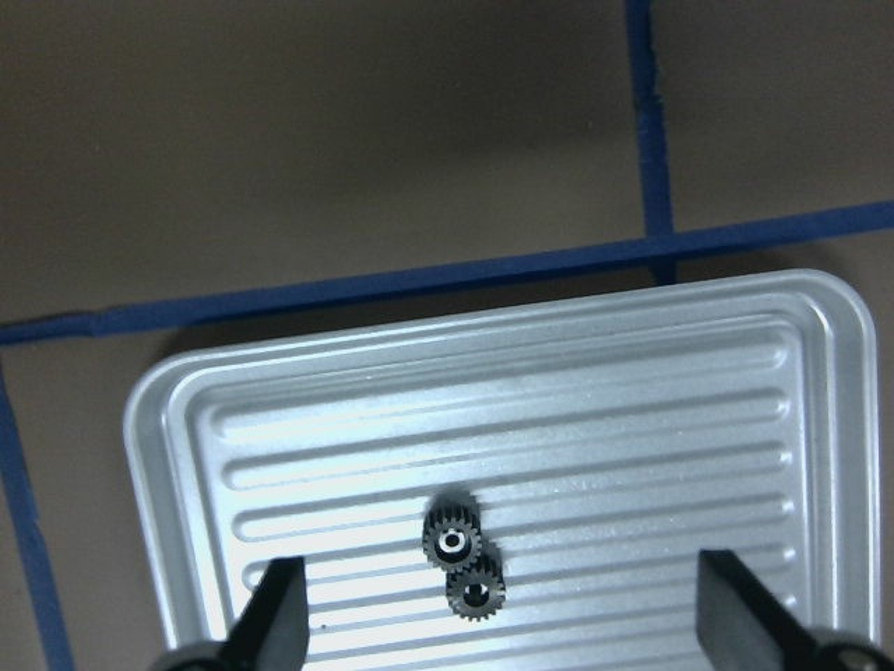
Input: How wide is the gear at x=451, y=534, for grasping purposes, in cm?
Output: 2.0 centimetres
